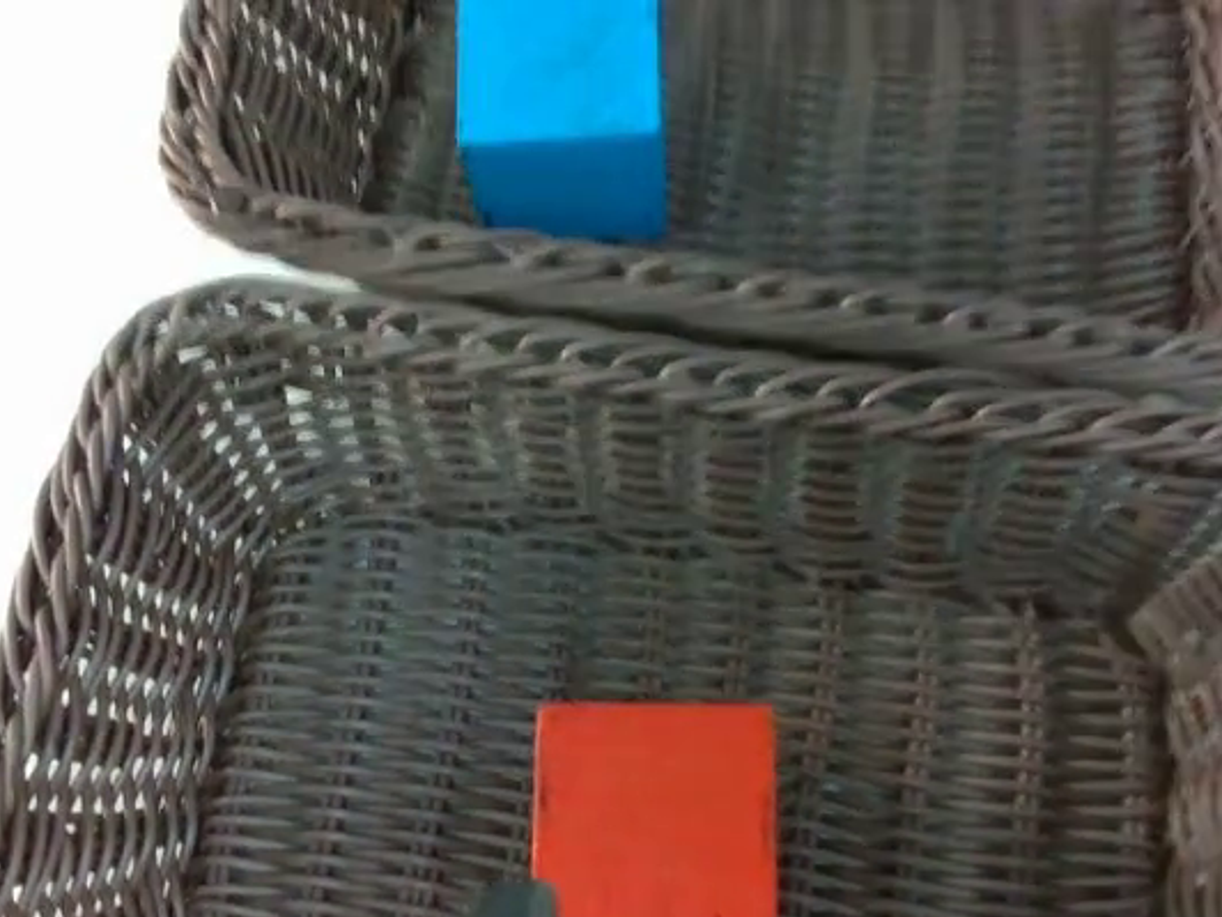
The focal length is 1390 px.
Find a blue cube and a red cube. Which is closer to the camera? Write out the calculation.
Blue cube: pixel (561, 104), depth ≈ 33.7 cm
Red cube: pixel (658, 823), depth ≈ 28.7 cm
Comparison: 28.7 < 33.7
Closer to the camera: red cube
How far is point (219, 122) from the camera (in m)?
0.337
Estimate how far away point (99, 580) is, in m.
0.323
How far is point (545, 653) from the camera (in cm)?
35.1
